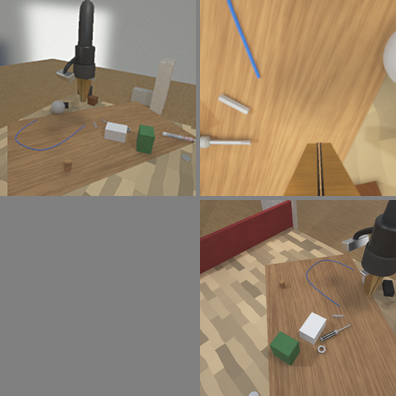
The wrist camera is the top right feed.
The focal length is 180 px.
> For the next grasp on the driver bit located at [233, 104], shift left or shift right?
left
> Teleop check — nudging the hand 5 inches forward, would it still be short of the driver bit located at [233, 104]? True or false?
false
